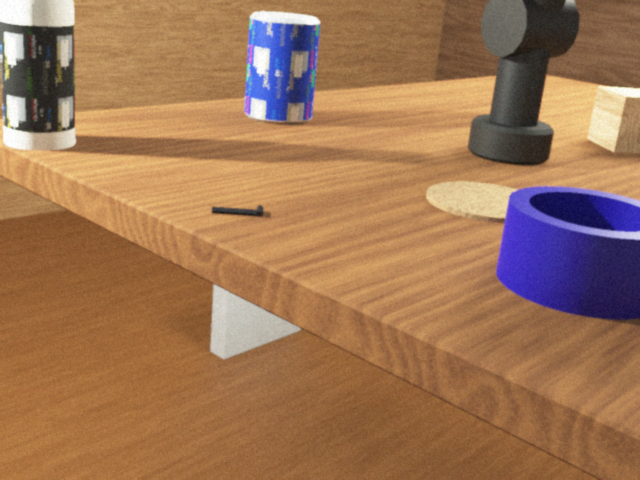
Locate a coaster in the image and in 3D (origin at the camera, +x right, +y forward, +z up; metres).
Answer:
(471, 200), at (0.120, 0.647, 0.031)

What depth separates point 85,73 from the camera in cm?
300.6

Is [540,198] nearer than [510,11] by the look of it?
Yes

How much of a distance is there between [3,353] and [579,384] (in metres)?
1.920

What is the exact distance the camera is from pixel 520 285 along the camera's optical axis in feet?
1.569

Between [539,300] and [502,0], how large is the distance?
39.6cm

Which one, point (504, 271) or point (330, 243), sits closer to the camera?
point (504, 271)

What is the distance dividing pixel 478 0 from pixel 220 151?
3.607 meters

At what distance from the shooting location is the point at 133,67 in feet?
10.270

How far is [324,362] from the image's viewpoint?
2.163 meters

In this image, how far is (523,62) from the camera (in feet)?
2.539

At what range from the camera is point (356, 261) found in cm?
50.9

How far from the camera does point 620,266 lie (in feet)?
1.470

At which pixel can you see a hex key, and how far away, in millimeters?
(239, 211), 572 millimeters

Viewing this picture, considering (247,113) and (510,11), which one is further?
(247,113)

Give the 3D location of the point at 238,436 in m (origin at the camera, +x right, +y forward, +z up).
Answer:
(-0.180, 1.806, -0.433)

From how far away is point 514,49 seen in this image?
0.758 meters

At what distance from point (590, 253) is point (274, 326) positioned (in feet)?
5.967

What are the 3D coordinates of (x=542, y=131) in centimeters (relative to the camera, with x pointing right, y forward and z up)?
(21.4, 78.8, 10.4)
